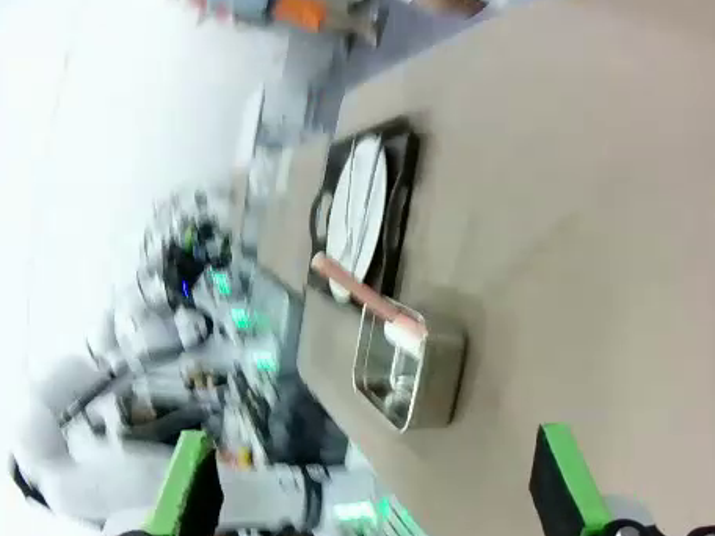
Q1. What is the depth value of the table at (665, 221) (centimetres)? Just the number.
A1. 35.1

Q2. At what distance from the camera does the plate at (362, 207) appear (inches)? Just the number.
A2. 35.5

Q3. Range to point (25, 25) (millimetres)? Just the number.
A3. 4453

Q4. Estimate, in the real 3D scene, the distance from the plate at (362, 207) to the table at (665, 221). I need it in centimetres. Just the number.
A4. 59.1

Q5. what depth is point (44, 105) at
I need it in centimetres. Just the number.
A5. 468.7

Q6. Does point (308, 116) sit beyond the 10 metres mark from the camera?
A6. nope

